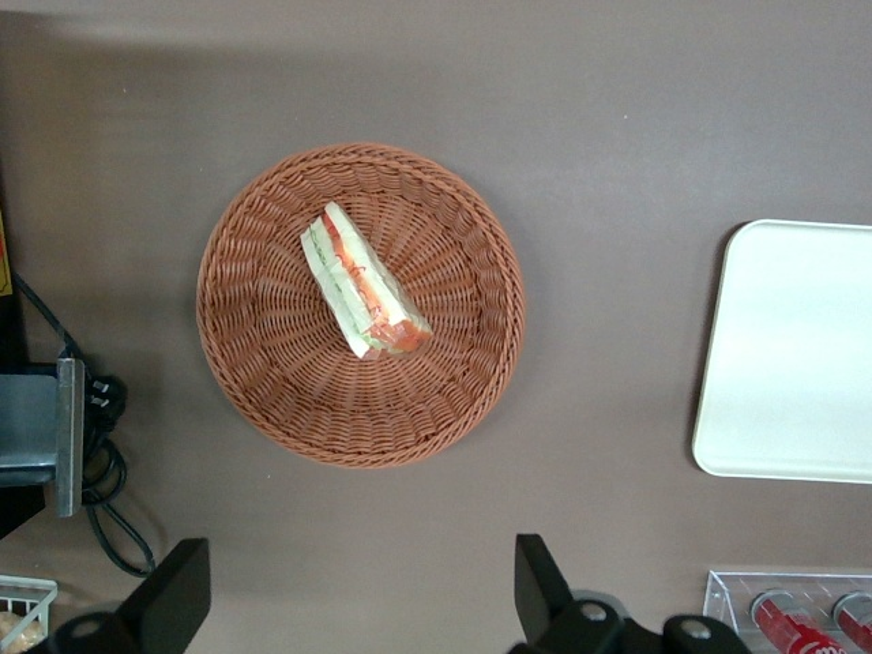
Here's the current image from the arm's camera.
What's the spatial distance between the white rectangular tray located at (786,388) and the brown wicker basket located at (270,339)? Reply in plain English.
It comes to 52.7 centimetres.
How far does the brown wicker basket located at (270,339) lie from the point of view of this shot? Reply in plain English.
I'd estimate 51.8 centimetres.
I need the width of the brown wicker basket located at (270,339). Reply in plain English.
Best guess: 29.0 centimetres.
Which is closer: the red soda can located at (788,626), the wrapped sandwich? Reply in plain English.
That's the wrapped sandwich.
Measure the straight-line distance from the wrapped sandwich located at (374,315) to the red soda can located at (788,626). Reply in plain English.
I'd say 54.9 centimetres.
